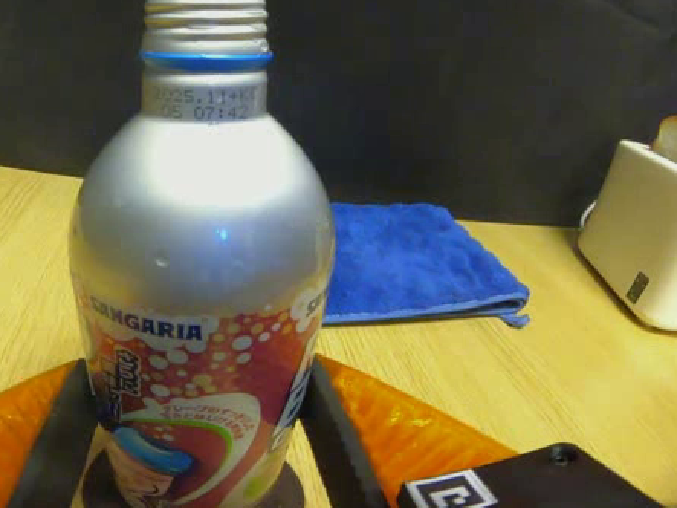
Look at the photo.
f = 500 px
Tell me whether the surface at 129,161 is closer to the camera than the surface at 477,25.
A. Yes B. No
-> A. Yes
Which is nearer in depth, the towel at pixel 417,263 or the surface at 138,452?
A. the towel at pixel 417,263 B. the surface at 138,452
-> B. the surface at 138,452
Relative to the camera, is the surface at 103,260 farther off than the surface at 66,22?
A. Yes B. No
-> B. No
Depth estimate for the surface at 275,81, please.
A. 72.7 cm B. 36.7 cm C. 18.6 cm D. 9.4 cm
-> B. 36.7 cm
